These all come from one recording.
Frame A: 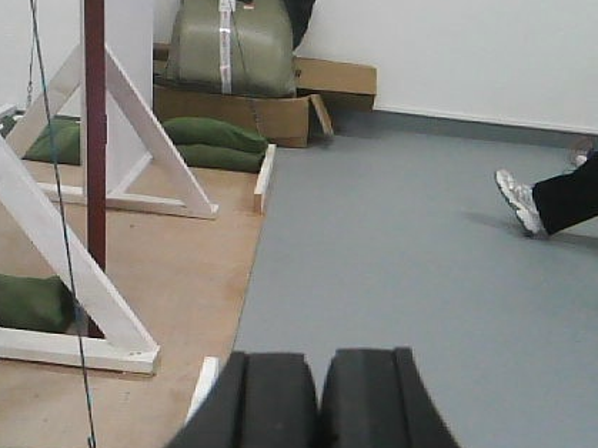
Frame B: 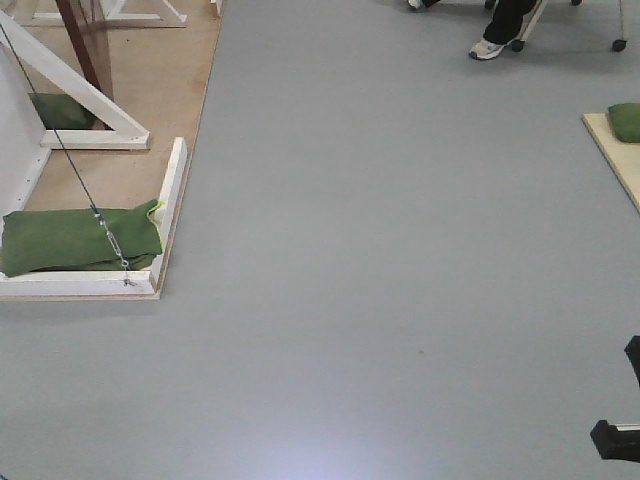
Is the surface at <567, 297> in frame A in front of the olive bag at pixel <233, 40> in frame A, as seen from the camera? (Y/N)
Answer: Y.
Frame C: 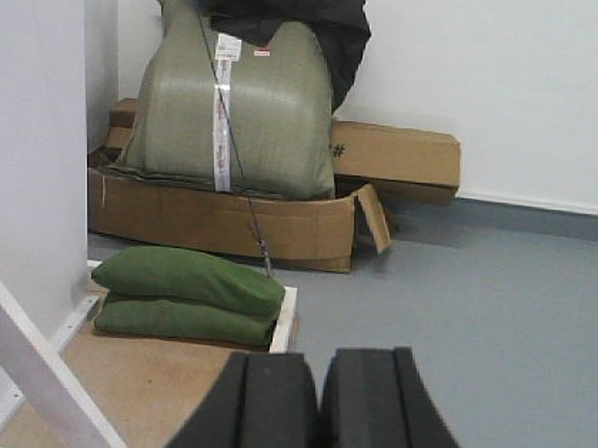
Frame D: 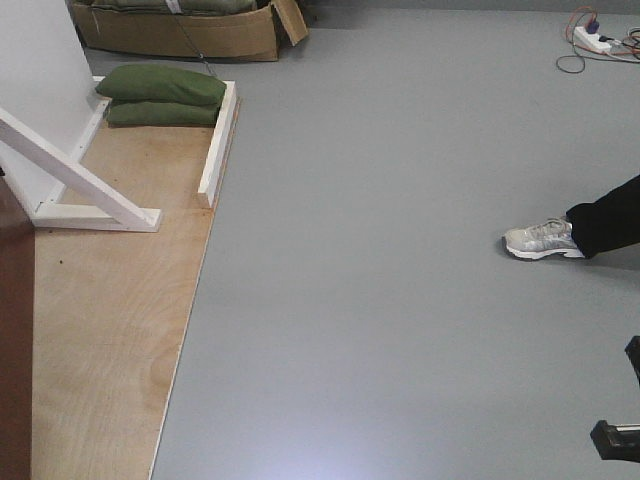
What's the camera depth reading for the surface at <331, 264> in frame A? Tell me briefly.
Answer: Roughly 227 cm from the viewpoint.
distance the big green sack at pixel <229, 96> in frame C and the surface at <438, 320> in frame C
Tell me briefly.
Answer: They're about 88 cm apart.
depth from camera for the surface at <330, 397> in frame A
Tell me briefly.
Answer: Approximately 10 cm.
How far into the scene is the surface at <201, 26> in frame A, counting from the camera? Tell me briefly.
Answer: 328 cm, roughly.
